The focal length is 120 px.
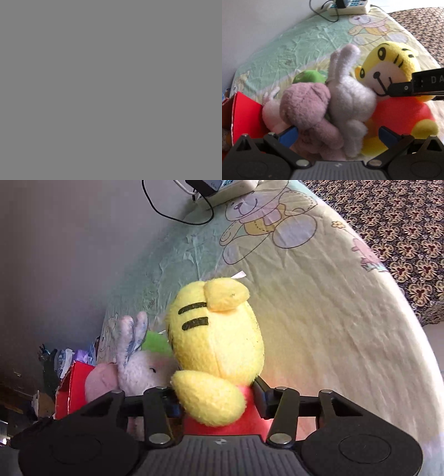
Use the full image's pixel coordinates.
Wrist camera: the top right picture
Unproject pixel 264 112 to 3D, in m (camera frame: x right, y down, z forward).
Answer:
(-0.141, 0.045, 0.223)

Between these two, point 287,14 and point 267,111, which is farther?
point 287,14

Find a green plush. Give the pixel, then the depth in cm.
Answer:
(309, 76), 21.5 cm

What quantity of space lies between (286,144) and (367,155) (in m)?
0.125

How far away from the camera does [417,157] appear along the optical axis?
5.2 cm

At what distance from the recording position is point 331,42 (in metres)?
0.352

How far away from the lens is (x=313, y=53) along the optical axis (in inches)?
13.92

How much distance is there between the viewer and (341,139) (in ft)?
0.493

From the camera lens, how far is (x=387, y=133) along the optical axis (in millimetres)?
105

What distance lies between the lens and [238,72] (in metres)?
0.497

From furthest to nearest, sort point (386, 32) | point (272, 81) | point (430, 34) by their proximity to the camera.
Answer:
point (430, 34), point (272, 81), point (386, 32)

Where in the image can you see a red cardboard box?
[222,119]

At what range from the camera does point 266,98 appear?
0.245 meters

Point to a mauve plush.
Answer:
(305, 105)

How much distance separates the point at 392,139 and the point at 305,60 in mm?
315

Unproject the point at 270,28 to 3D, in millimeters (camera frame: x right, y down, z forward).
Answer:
(-285, -279, 459)

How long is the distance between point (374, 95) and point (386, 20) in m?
0.325

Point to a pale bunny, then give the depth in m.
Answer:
(348, 100), 0.139 m

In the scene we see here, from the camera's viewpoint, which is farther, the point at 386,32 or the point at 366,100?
the point at 386,32

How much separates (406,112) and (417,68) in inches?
2.30

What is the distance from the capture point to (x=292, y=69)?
352 millimetres
